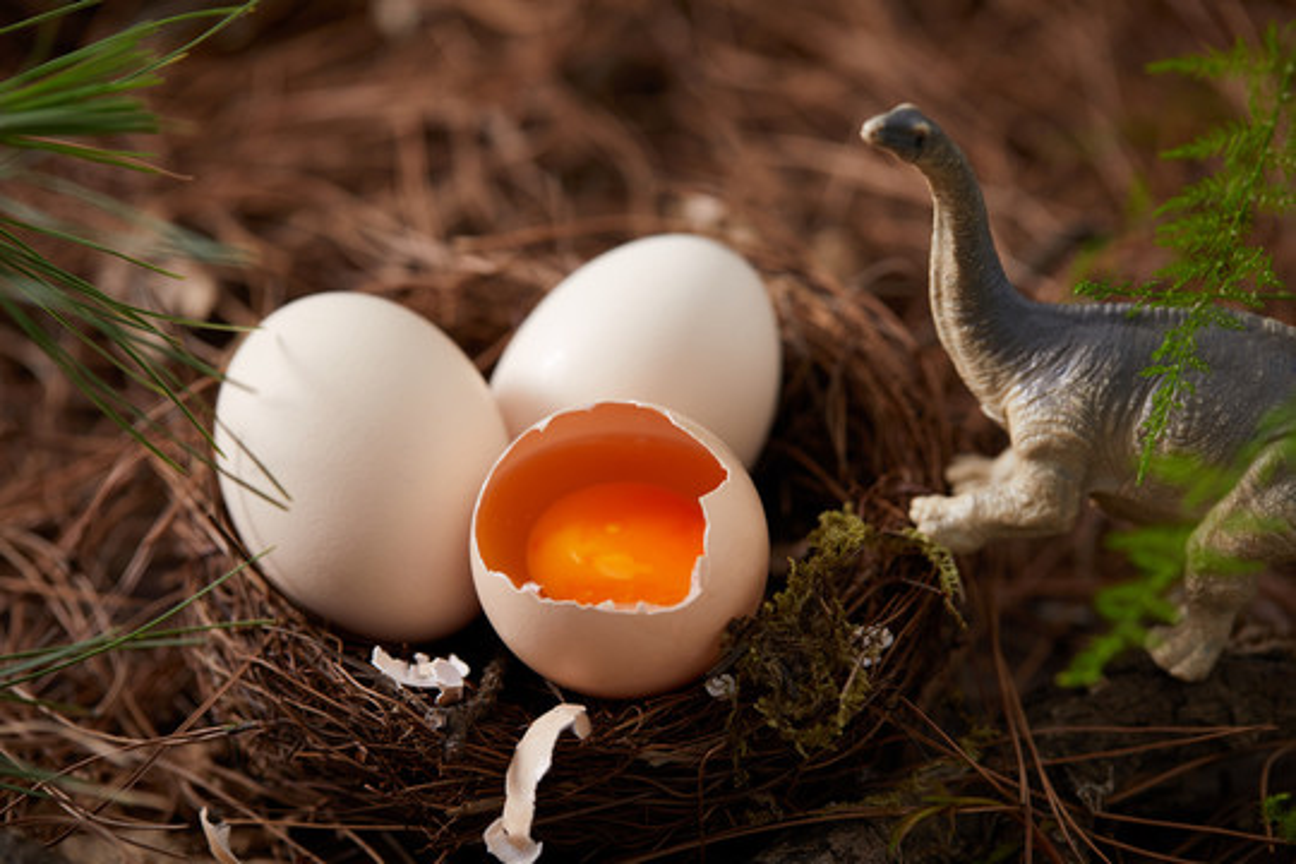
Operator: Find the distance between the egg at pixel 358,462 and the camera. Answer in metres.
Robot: The depth is 0.240 metres.
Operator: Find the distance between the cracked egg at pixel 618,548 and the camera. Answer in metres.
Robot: The depth is 0.245 metres.
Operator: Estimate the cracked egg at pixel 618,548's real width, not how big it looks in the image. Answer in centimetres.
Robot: Just about 4.3 centimetres.
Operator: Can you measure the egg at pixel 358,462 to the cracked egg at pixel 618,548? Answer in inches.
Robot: approx 1.6 inches
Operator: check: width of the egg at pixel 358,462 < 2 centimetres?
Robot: No
